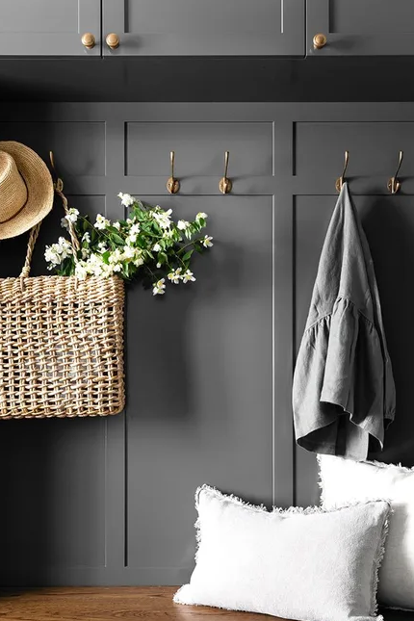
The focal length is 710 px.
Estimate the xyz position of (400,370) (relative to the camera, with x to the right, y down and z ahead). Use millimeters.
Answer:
(609, 191, 2243)

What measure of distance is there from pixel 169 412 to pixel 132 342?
0.82 ft

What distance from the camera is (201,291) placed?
7.35 ft

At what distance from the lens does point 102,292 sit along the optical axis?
2.02m

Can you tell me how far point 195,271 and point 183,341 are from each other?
0.74 feet

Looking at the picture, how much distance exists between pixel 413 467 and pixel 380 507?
0.85 ft

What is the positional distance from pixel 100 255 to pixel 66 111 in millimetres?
501

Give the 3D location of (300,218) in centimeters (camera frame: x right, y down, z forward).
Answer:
(29, -29, 227)

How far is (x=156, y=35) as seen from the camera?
195 cm

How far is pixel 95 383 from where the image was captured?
2006 millimetres

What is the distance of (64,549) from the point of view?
2.15 metres

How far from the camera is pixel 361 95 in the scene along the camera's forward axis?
2251 mm

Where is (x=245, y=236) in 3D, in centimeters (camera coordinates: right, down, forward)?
(12, -23, 226)

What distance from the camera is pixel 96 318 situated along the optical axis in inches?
79.2

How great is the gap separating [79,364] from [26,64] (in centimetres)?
83

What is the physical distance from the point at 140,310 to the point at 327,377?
0.63m

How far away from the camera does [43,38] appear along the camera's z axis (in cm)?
194

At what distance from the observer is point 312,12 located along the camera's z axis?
1968mm
